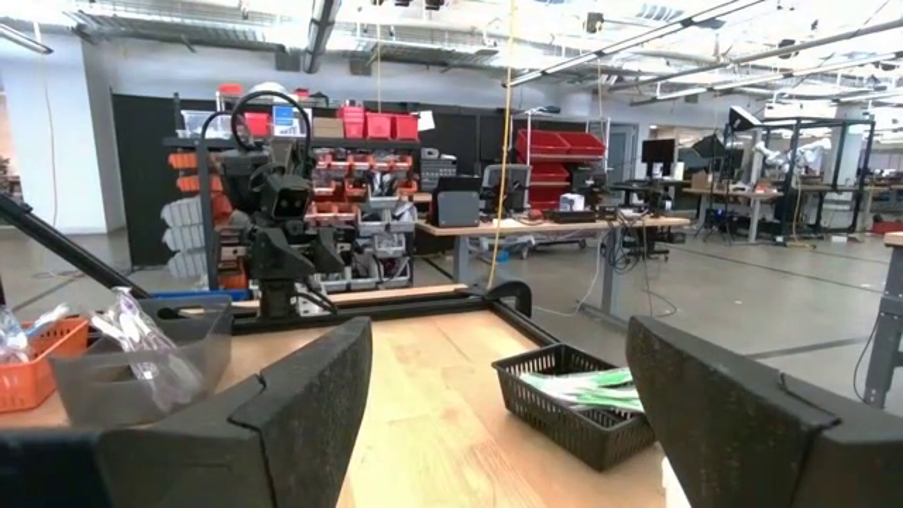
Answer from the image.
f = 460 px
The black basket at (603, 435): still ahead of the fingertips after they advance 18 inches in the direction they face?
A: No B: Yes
A: No
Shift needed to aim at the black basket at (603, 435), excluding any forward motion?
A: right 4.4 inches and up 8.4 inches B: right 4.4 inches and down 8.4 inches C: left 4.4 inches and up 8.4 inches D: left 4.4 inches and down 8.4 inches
B: right 4.4 inches and down 8.4 inches
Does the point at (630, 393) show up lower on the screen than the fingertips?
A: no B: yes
B: yes
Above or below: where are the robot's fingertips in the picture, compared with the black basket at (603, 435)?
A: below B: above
B: above
